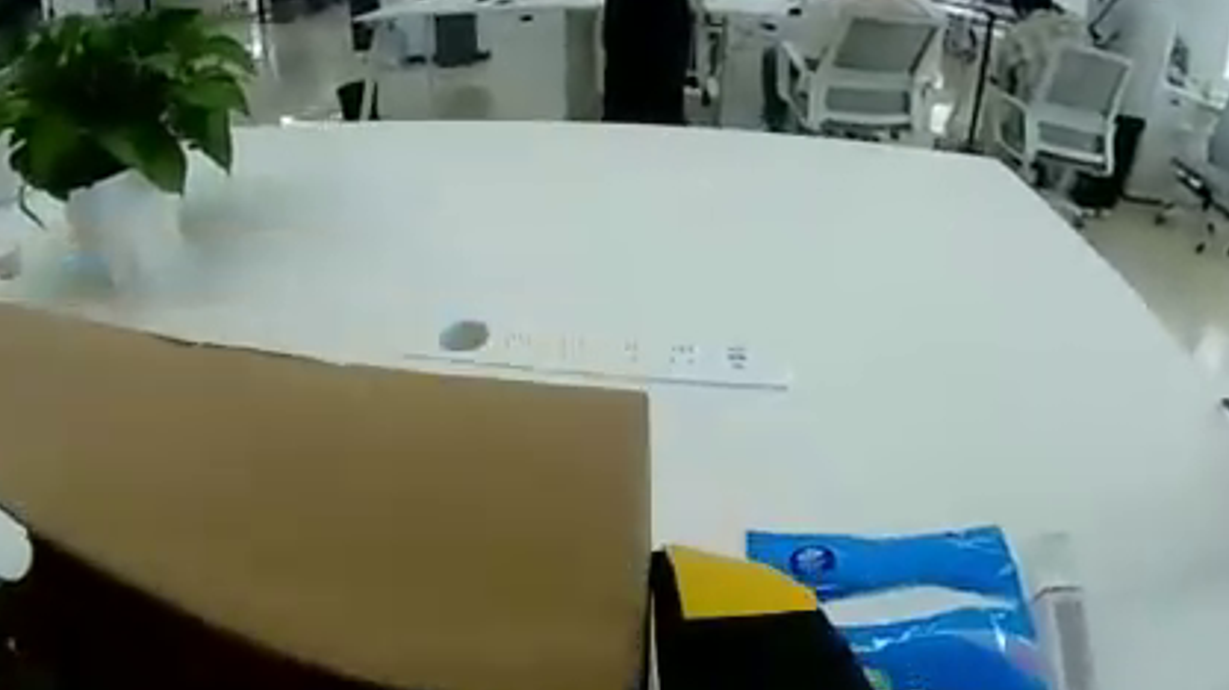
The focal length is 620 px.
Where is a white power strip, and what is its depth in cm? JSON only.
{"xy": [596, 358], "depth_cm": 46.0}
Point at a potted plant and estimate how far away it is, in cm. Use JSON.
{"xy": [145, 86], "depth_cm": 46.8}
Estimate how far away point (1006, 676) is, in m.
0.176
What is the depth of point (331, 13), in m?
5.127
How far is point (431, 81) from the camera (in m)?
4.217
